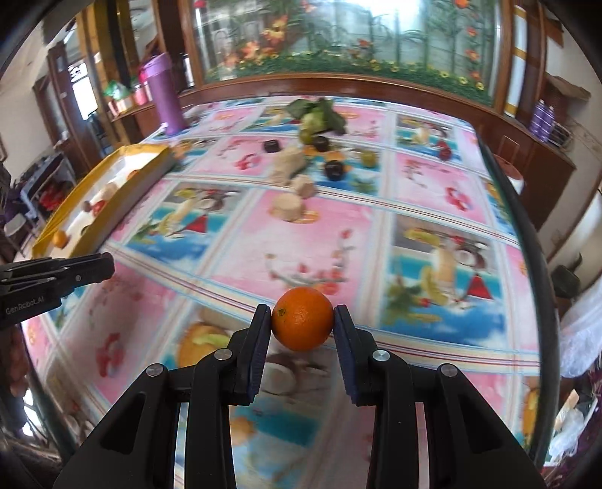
Input: Looking at this photo, is the beige chunk @ (287, 206) or the orange @ (304, 315) farther from where the picture was taken? Tell me briefly.
Output: That's the beige chunk.
Input: Before the grasp: does the orange @ (304, 315) fit within a 1 cm grip aperture? Yes or no?
Output: No
Input: How wide is the beige chunk @ (287, 206), for grasping purposes, in centimeters? Round it. Tell me briefly.
Output: 3 cm wide.
